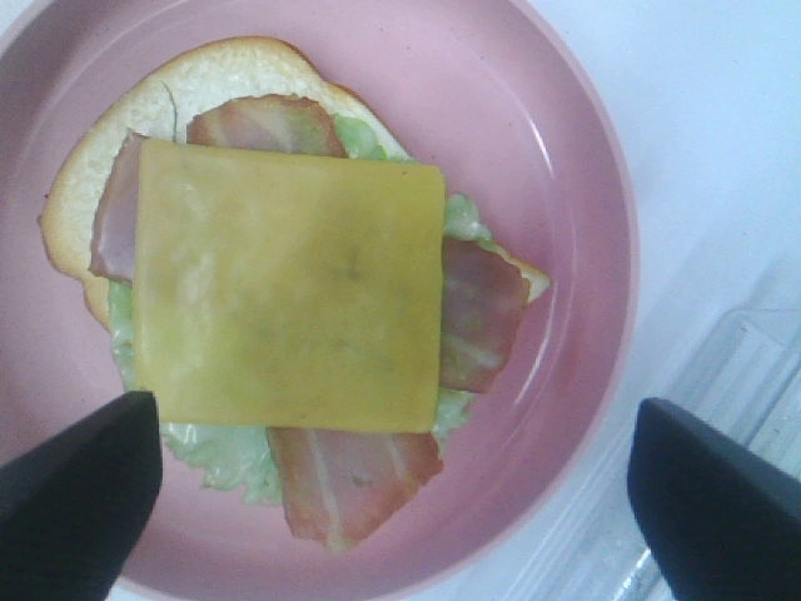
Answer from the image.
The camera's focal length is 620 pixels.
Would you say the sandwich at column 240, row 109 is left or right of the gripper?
Left.
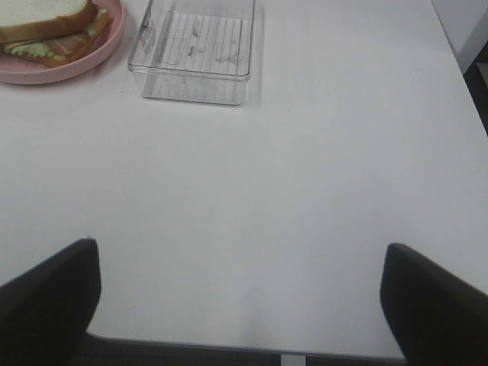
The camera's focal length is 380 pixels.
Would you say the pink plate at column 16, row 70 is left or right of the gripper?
Left.
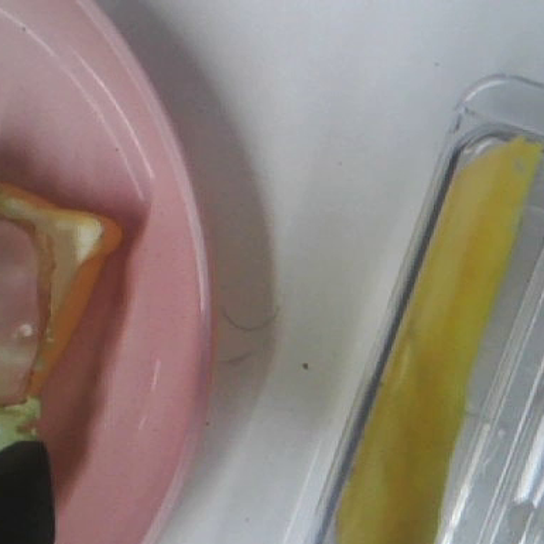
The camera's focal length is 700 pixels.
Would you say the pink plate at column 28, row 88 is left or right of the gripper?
Left.
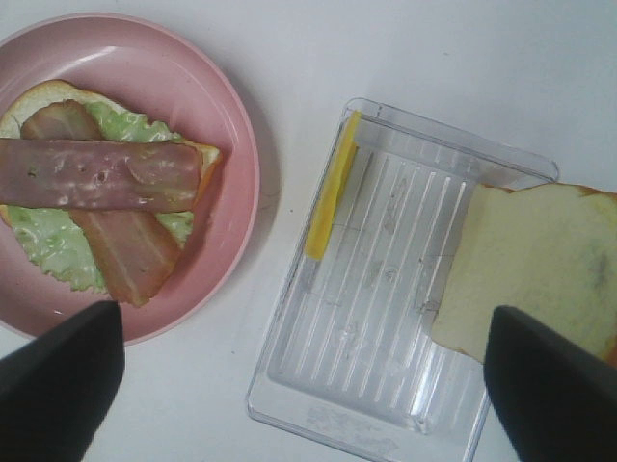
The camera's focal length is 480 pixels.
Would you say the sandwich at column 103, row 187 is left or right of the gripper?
Left.
